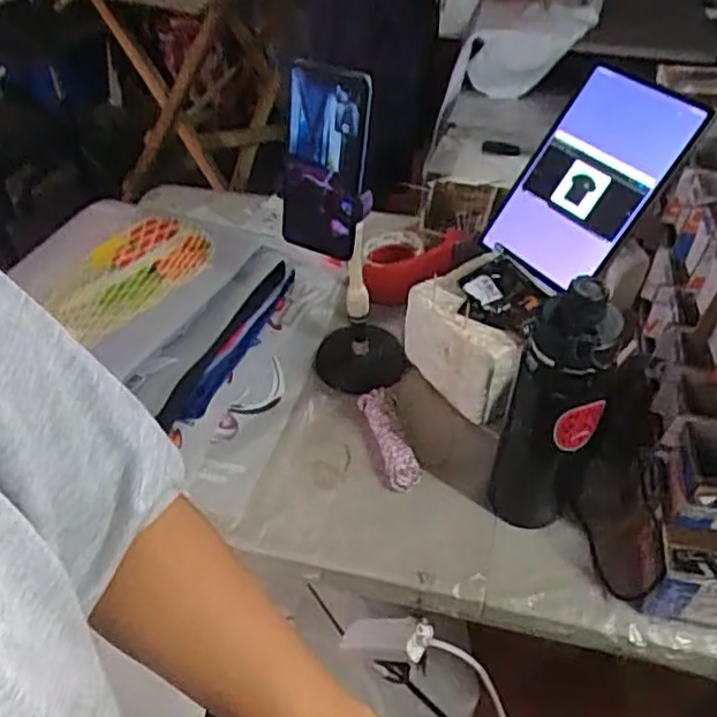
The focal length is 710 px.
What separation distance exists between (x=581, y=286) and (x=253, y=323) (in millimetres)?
449

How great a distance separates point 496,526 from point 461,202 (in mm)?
528

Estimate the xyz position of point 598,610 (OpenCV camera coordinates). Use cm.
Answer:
(22.1, 23.2, 65.7)

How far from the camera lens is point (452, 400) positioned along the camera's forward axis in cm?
83.6

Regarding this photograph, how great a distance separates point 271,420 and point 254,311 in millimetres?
137

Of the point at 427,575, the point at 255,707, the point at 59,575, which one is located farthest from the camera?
the point at 427,575

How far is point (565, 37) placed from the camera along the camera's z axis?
4.536ft

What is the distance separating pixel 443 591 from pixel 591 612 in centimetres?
13.6

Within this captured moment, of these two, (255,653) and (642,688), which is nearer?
(255,653)

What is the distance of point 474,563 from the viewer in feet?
2.27

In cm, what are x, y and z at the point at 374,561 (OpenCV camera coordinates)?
(1.5, 19.9, 69.7)

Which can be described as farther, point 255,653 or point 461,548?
point 461,548

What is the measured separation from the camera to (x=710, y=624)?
63.9 cm

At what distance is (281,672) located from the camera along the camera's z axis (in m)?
0.40

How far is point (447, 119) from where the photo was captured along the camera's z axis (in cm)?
163.6

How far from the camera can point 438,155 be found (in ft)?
4.67

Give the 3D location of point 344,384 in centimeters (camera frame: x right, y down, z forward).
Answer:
(-1.8, 3.2, 87.8)

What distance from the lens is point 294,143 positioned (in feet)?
2.11

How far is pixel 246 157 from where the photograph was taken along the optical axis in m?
2.38

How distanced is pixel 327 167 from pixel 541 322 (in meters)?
0.24

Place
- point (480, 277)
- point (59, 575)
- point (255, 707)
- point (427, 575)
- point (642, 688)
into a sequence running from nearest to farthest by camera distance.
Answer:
1. point (59, 575)
2. point (255, 707)
3. point (427, 575)
4. point (480, 277)
5. point (642, 688)

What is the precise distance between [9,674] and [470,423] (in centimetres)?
62.2

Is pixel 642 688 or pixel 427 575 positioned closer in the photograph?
pixel 427 575
